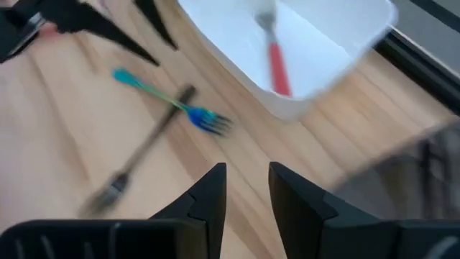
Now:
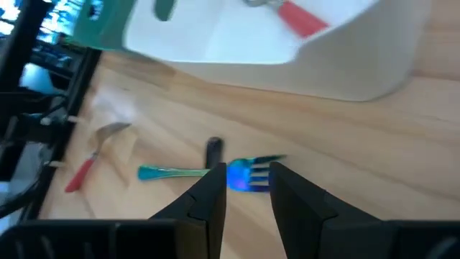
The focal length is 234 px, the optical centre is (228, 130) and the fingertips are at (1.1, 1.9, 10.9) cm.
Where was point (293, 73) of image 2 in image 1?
[260, 92]
